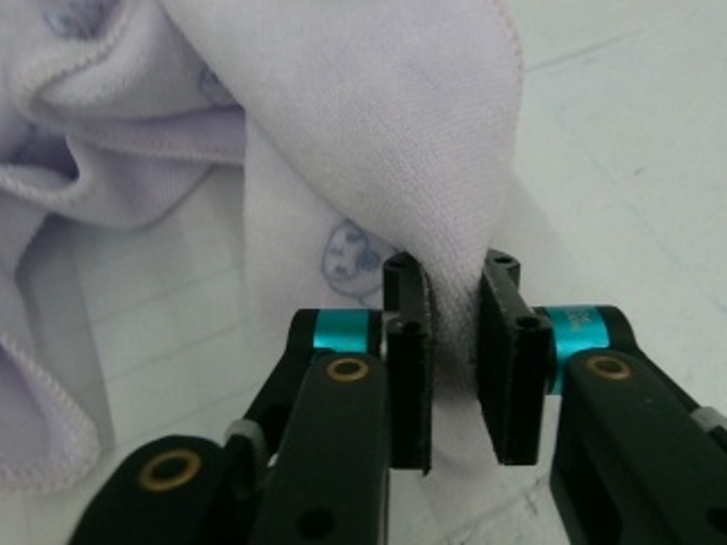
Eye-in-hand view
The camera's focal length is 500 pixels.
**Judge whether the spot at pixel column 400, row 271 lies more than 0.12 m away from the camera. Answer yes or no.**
No.

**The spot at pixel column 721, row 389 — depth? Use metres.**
About 0.137 m.

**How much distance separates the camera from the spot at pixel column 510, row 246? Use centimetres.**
About 15.7 cm.

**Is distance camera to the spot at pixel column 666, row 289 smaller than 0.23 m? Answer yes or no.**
Yes.

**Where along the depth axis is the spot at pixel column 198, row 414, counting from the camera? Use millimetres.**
About 139 mm.

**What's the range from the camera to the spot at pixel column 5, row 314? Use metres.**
About 0.149 m.

